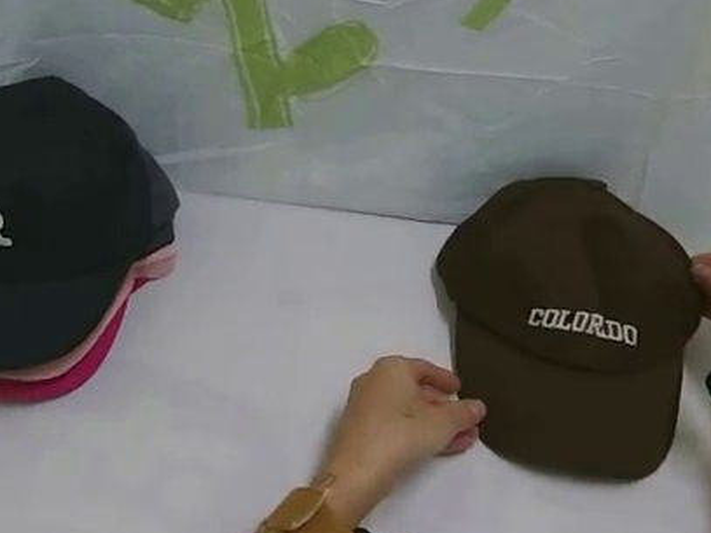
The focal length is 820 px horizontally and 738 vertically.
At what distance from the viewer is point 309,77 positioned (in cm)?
63.8

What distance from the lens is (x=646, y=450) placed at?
0.624 metres

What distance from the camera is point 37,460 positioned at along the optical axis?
590 mm

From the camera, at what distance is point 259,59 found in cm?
63.0

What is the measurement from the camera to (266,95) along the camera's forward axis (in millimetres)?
661

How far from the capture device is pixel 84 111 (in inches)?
23.03

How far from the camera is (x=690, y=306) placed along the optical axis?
660 mm

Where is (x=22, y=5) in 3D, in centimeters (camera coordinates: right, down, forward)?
(-26.6, -23.0, 60.5)

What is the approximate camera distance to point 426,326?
0.694 m

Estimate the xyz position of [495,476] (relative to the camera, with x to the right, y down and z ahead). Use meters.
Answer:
(0.093, 0.157, 0.610)

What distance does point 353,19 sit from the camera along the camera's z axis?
0.586 meters
